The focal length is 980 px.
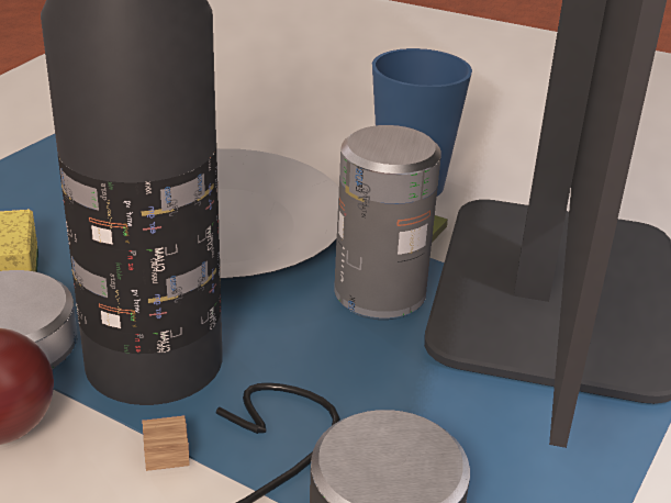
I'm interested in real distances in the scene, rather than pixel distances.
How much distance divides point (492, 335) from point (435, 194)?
102mm

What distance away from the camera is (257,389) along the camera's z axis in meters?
0.615

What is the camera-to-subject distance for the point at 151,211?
1.743 feet

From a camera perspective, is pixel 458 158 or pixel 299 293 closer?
pixel 299 293

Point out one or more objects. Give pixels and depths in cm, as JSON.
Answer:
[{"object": "cup", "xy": [422, 101], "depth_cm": 77.2}, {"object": "block", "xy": [165, 443], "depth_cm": 55.3}]

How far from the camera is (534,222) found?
0.665 m

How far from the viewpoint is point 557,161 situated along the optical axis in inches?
25.11

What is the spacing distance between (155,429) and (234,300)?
0.513ft

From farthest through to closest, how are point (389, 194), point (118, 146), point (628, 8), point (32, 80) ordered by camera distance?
point (32, 80) → point (389, 194) → point (118, 146) → point (628, 8)

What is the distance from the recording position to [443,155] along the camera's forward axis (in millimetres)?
813

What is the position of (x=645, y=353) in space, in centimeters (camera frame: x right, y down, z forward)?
(20.5, 6.7, 65.0)

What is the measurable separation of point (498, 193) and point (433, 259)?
12.9 cm

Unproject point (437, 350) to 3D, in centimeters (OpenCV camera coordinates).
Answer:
(6.7, 6.5, 64.4)

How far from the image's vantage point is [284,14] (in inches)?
47.72

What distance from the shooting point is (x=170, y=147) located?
517mm

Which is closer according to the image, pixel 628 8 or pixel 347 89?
pixel 628 8

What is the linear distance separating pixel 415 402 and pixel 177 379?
148 millimetres

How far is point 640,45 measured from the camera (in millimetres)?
355
